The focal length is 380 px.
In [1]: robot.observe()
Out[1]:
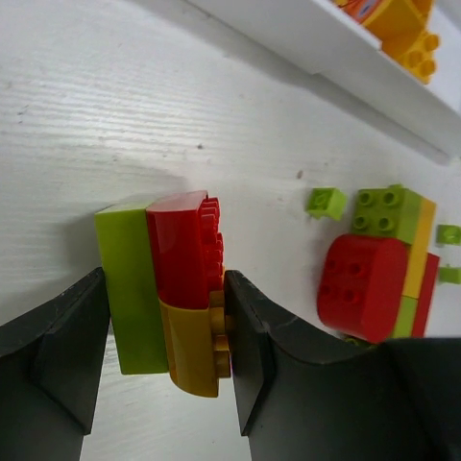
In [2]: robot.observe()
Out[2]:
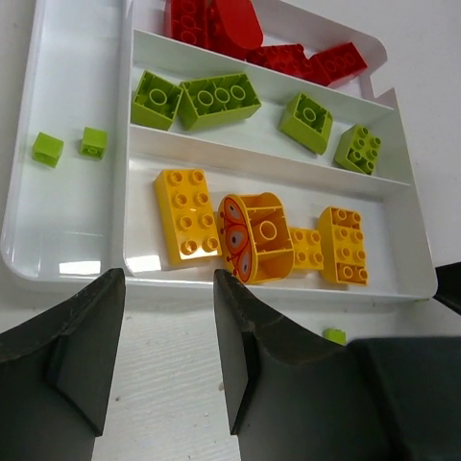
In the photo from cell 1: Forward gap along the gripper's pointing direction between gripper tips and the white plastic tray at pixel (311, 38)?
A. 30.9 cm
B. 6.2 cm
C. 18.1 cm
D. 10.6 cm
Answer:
D
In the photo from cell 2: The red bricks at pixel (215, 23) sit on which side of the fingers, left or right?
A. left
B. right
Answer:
B
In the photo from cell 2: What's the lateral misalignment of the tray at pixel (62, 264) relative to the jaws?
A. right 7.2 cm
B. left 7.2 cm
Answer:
B
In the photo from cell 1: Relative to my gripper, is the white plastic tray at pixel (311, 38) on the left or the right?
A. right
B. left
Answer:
A
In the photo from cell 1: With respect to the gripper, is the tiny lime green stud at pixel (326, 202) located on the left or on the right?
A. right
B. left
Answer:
A
